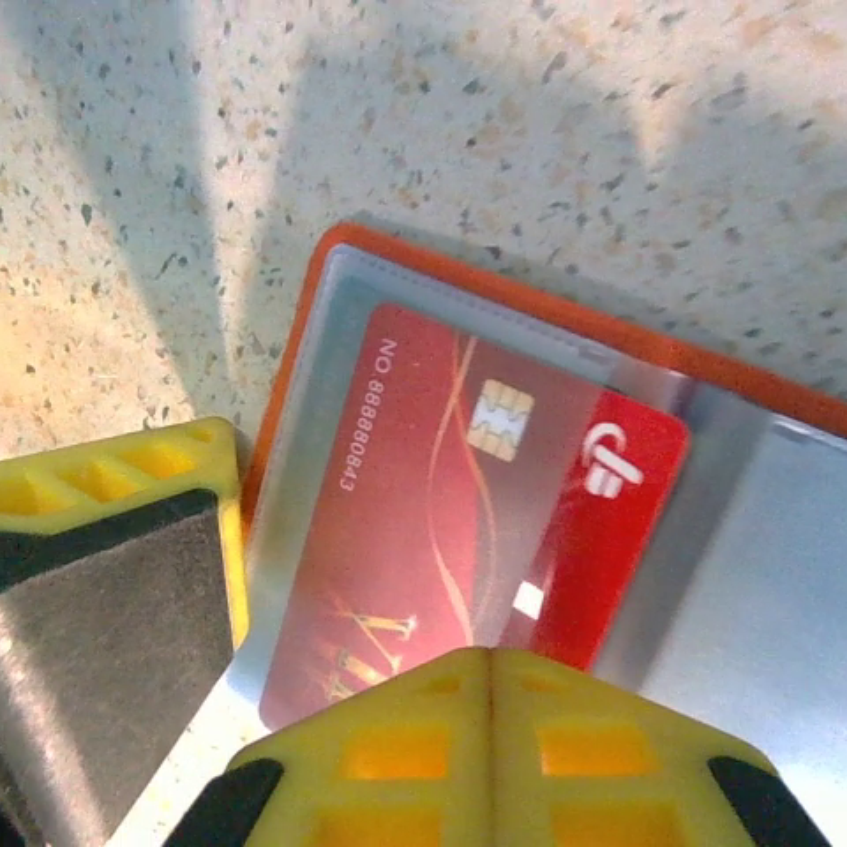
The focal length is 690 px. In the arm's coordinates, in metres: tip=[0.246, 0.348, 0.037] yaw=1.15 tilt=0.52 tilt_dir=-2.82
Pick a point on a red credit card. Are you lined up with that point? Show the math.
Red credit card: pixel (489, 472)
Spot straight below the gripper: (533, 638)
Offset right in the image ≈ -0.007 m
Offset up in the image ≈ 0.026 m
Image right, in the arm's axes = (cos(yaw), sin(yaw)) = (cos(1.15), sin(1.15)) = (0.408, 0.913)
Image up, in the arm's axes = (-sin(yaw), cos(yaw)) = (-0.913, 0.408)
Move = offset right × image right + offset up × image up = -0.007 × (0.408, 0.913) + 0.026 × (-0.913, 0.408) = (-0.027, 0.004) m
Target = tip + move = (0.246, 0.348) + (-0.027, 0.004) = (0.219, 0.352) m
Distance to move = √((-0.027)² + 0.004²) = 0.027 m
Lined up (within 0.02 m)? 0.027 ≥ 0.02, so no
